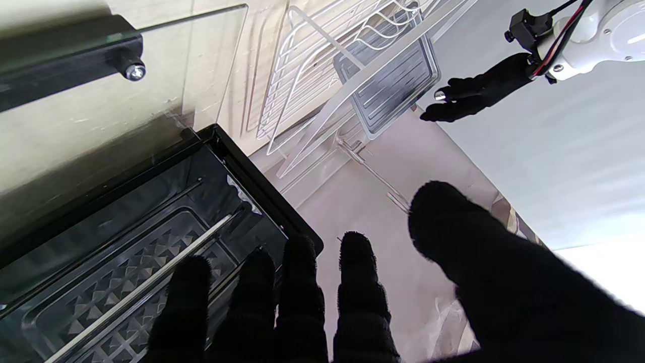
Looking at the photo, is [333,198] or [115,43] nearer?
[115,43]

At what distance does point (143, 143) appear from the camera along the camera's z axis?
261 millimetres

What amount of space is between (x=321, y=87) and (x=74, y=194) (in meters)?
0.425

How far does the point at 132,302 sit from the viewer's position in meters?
0.331

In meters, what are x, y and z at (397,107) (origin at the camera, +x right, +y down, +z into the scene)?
(0.152, -0.128, 0.484)

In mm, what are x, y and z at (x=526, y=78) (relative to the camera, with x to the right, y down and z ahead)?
(335, -158, 423)

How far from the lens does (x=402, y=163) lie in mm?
819

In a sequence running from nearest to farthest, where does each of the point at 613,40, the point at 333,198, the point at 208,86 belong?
the point at 208,86 → the point at 613,40 → the point at 333,198

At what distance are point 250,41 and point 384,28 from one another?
0.843 ft

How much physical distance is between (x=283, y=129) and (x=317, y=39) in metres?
0.259

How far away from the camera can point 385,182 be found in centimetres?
76.5

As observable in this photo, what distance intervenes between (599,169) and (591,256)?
16.33 inches

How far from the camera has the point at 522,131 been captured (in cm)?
87.8

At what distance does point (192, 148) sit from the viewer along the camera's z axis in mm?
269

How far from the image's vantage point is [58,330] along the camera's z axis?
0.962 feet

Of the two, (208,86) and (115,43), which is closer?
(115,43)

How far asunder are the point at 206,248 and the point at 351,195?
417 millimetres

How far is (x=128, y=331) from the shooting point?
31.8 cm

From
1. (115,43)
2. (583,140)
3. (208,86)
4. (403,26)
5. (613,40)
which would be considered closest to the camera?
(115,43)

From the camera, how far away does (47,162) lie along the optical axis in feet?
0.620

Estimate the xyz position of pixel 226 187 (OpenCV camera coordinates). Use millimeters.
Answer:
(-95, 8, 308)

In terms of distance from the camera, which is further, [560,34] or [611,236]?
[611,236]

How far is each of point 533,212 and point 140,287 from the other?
1.229 m
